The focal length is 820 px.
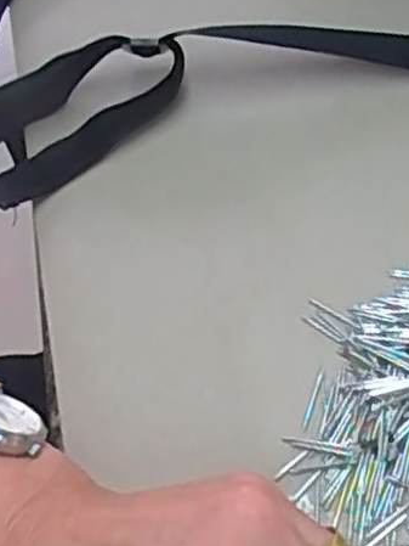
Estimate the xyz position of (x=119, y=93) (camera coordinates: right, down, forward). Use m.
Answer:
(-0.042, -0.089, 0.405)

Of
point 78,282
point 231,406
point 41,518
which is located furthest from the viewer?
point 78,282

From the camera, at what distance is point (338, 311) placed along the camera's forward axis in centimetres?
33.1

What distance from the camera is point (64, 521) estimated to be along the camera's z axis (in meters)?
0.26

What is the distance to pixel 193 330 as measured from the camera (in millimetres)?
338

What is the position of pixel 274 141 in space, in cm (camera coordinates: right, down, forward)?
(3.4, -6.3, 39.1)

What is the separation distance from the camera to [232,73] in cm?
40.1

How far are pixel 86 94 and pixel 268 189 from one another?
0.347 ft

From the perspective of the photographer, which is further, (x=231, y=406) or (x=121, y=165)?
(x=121, y=165)

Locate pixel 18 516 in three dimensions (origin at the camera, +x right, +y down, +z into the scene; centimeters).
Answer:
(-5.6, 7.3, 26.0)

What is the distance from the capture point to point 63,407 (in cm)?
32.6

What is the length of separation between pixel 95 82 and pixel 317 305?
0.555ft

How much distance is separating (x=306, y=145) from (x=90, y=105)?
0.11 meters

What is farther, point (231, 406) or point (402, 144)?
point (402, 144)

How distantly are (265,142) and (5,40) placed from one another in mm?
172

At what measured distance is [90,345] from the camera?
1.111ft

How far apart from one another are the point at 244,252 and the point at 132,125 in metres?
0.09

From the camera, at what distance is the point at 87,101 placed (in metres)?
0.40

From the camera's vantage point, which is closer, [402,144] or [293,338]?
[293,338]

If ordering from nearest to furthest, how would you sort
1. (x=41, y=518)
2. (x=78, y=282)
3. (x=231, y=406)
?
(x=41, y=518) → (x=231, y=406) → (x=78, y=282)

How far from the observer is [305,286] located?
341 millimetres

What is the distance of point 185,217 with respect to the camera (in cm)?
37.2

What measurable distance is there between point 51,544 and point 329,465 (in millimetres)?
102
